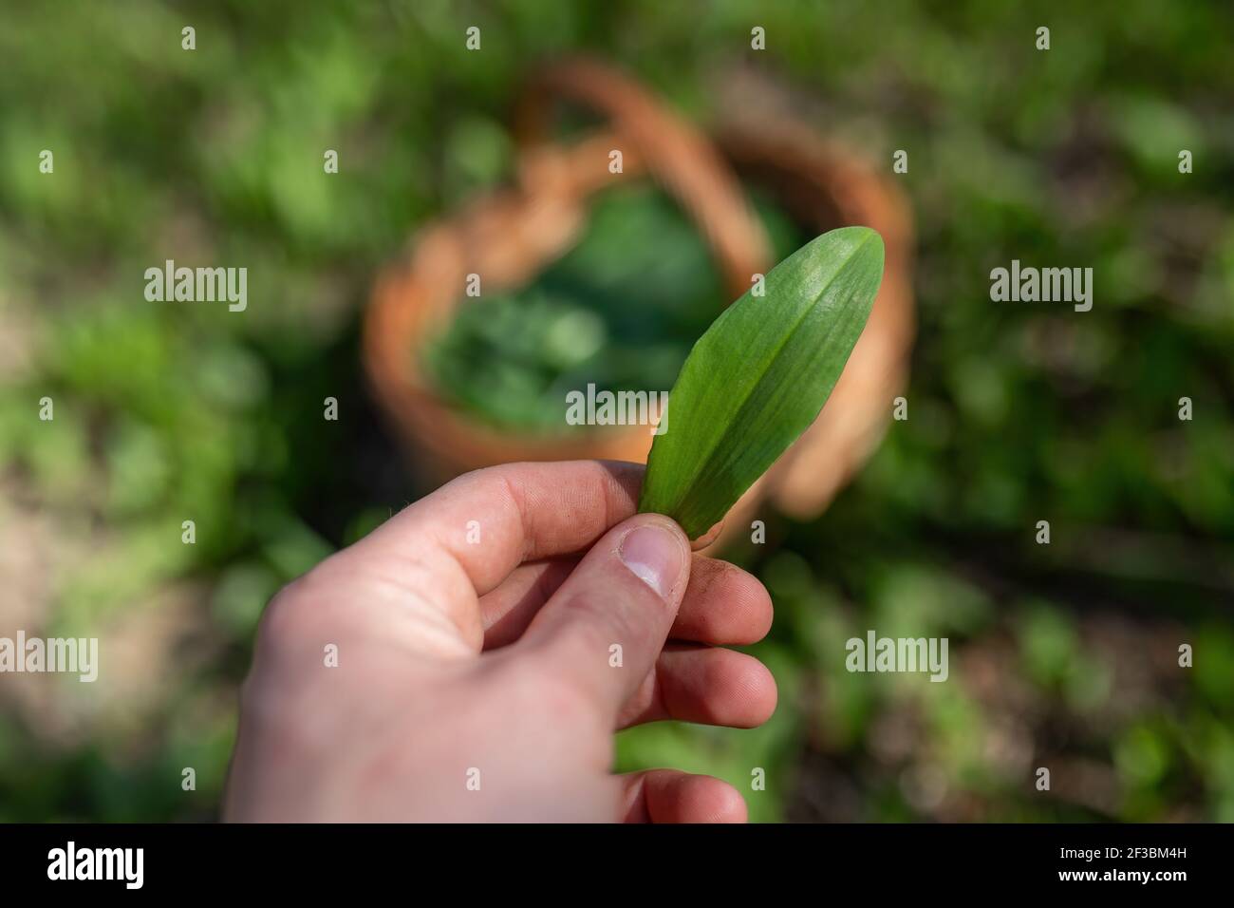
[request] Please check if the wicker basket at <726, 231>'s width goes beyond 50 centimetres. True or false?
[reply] false
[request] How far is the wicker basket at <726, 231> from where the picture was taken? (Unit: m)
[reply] The distance from the camera to the wicker basket at <726, 231> is 0.83 metres.
